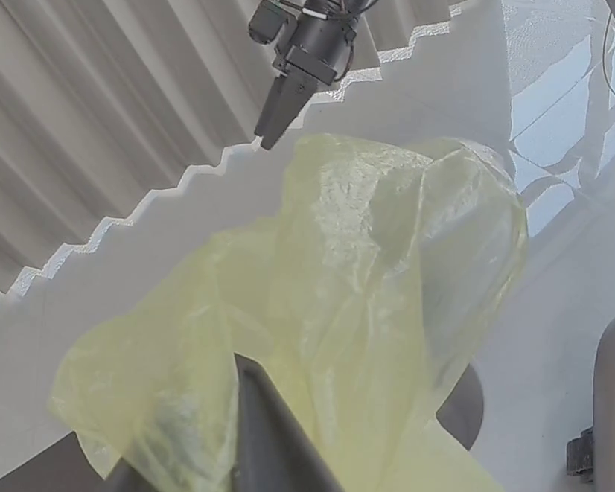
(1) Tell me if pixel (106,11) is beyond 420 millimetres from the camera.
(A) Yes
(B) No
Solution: A
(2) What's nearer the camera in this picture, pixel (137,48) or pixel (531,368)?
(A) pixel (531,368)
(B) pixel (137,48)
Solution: A
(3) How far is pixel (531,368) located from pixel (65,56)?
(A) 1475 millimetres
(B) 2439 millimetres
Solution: A
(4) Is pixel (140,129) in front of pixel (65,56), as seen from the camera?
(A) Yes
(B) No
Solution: B
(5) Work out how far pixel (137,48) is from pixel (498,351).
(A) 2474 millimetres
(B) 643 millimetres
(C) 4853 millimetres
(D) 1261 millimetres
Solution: D
